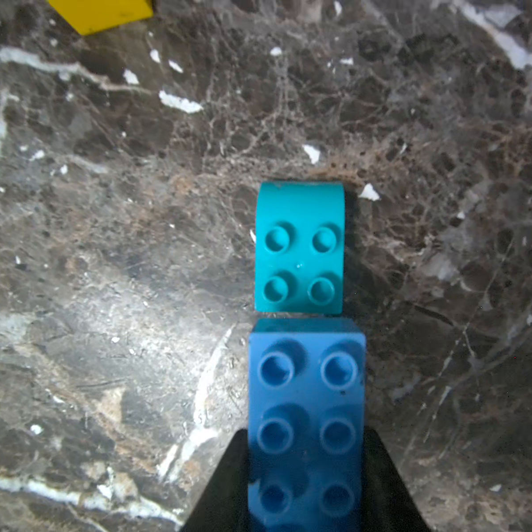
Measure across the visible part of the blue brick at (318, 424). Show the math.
Physical span ≈ 3.0 cm
Opposite edges: (248, 424), (362, 425)
Apparent span = √((362 − 248)² + (425 − 424)²) = 114 px
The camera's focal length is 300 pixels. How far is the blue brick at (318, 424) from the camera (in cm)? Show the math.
Depth = focal length × physical span ÷ apparent span = 300 × 3.0 ÷ 114 = 7.9 cm
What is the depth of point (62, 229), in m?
0.13
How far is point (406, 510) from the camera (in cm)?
6.3
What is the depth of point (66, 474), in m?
0.13
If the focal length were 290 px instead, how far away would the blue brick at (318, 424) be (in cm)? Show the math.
Depth = focal length × physical span ÷ apparent span = 290 × 3.0 ÷ 114 = 7.6 cm
